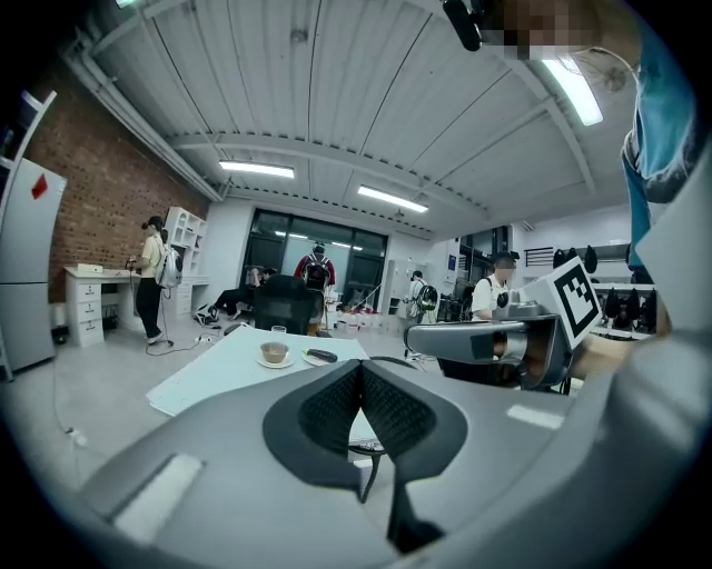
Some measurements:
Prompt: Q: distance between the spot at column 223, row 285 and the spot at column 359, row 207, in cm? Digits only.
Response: 352.2

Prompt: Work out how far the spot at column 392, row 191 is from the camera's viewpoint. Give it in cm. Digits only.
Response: 280.0

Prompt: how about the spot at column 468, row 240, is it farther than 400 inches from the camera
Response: No.

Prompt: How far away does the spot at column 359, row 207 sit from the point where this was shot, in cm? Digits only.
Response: 367.8

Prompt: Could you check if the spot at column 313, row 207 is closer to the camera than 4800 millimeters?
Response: Yes.

